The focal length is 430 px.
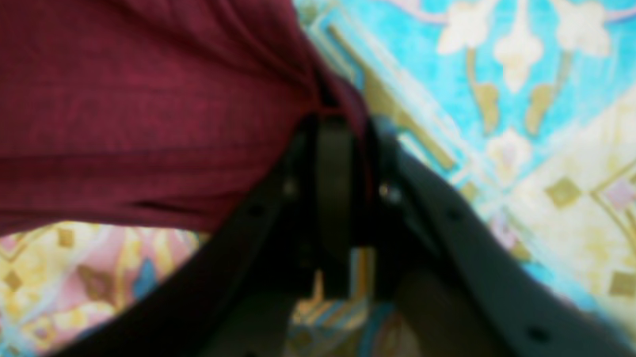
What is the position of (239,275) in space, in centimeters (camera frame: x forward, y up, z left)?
(6.9, -1.5, 1.2)

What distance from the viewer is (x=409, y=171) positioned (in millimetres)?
92

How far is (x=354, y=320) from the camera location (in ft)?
0.480

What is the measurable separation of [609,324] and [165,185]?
142 millimetres

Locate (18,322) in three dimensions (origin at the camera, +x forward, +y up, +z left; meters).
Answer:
(0.186, -0.059, 0.121)

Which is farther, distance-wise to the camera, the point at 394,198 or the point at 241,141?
the point at 241,141

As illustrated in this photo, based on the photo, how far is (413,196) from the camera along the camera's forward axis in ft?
0.281

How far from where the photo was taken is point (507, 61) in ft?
0.387

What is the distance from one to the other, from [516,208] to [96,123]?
0.134 meters

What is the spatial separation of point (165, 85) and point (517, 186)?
0.361 ft

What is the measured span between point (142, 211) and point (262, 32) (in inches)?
2.71

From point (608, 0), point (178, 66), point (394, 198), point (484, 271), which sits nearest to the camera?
point (484, 271)

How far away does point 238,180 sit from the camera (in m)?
0.134

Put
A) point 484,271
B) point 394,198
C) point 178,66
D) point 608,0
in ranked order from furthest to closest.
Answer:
point 178,66 > point 608,0 > point 394,198 > point 484,271

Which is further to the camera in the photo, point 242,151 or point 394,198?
point 242,151

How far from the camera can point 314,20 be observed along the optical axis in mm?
127

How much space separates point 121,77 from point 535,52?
0.404 feet

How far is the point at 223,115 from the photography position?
0.132 metres

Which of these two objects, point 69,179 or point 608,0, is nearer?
point 608,0

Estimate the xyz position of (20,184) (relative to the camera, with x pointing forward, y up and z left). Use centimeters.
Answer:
(15.3, -0.2, 9.9)

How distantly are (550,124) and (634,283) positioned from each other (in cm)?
5.3

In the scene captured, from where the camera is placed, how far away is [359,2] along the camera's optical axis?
12.6 centimetres

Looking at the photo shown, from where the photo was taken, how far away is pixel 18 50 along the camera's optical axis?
147 millimetres
